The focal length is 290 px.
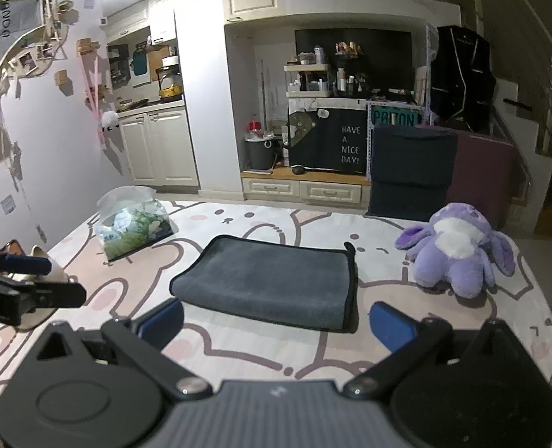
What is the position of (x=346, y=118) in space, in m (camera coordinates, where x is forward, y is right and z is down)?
(1.978, 0.518, -0.780)

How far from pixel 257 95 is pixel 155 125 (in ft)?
3.225

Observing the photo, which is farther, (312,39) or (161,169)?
(161,169)

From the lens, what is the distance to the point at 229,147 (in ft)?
7.578

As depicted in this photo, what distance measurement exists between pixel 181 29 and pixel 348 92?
1.423 metres

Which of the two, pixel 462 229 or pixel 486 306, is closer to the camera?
pixel 486 306

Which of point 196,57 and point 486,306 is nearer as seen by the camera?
point 486,306

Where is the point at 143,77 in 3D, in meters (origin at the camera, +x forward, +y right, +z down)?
(2.684, -1.475, -1.657)

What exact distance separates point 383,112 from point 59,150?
193.0 cm

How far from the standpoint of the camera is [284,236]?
0.624 metres

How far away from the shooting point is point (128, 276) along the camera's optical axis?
53.5cm

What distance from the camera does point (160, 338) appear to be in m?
0.103

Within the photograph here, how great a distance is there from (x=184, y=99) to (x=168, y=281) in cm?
212.6

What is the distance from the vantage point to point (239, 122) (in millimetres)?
2259

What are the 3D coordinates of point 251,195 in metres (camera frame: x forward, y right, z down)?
(2.489, -0.208, -0.251)

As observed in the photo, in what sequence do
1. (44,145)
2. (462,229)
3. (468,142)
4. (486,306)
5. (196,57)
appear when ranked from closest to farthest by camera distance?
(486,306), (462,229), (44,145), (468,142), (196,57)

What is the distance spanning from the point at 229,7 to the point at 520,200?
2.674 metres

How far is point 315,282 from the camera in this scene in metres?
0.474

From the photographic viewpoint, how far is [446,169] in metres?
1.091

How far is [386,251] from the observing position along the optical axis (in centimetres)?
54.8

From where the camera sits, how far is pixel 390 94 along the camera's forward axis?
1995 mm

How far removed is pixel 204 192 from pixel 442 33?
2376 millimetres

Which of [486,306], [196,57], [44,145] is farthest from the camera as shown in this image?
[196,57]
